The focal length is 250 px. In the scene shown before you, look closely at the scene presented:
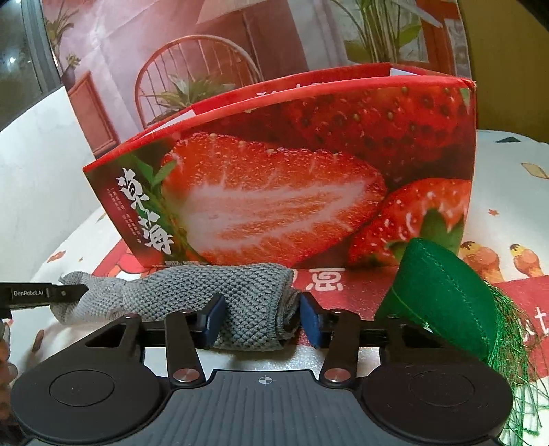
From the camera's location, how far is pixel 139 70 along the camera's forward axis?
549 millimetres

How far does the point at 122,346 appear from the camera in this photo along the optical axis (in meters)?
0.07

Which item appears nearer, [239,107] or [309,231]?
[239,107]

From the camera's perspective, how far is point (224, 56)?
1.602ft

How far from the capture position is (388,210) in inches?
5.49

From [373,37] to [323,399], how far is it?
598 mm

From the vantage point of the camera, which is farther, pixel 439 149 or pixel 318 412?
pixel 439 149

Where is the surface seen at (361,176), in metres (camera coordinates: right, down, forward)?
(0.055, -0.035, 0.131)

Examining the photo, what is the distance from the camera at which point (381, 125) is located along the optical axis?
0.11 metres

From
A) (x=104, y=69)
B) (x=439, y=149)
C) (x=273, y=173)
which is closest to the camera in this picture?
(x=439, y=149)

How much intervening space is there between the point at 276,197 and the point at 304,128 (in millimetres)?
47

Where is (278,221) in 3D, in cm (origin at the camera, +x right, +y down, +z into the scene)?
(1.1, -1.2, 16.8)

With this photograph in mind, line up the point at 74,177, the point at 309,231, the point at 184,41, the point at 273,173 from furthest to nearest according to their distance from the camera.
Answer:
the point at 74,177, the point at 184,41, the point at 309,231, the point at 273,173

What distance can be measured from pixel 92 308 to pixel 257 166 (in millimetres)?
169

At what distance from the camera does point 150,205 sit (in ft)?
0.63

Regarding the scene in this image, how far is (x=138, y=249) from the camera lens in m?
0.24

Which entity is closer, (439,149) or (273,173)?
(439,149)

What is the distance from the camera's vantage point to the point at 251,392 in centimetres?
5.2

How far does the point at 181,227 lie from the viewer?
0.20 m

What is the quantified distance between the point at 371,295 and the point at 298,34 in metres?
0.54

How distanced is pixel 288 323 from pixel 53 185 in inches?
48.46

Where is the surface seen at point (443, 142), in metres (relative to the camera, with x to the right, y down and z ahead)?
(0.095, -0.051, 0.103)

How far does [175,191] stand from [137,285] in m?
0.07
